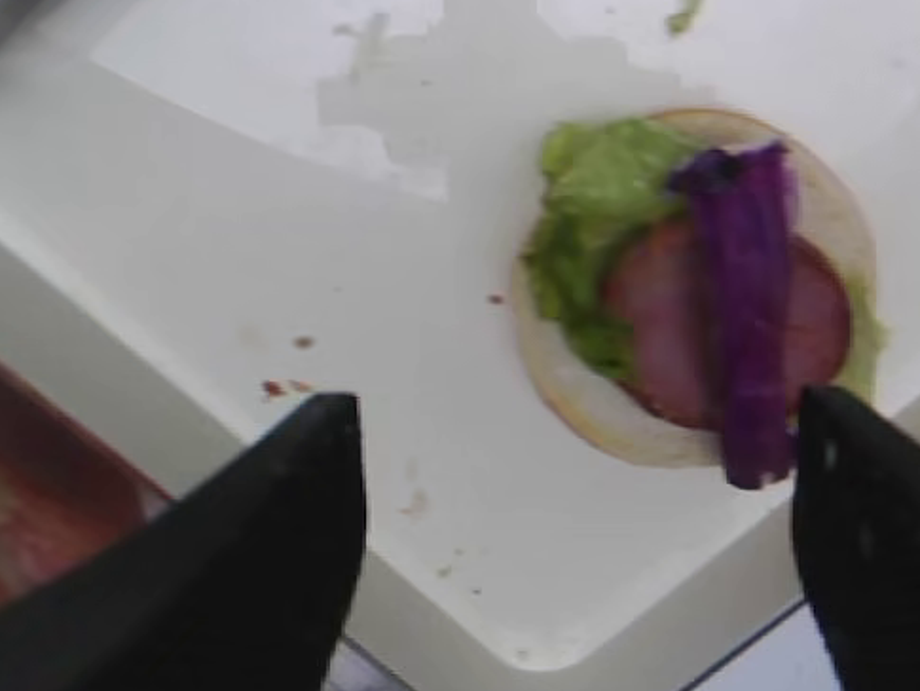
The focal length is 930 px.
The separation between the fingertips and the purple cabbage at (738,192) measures 9 cm.
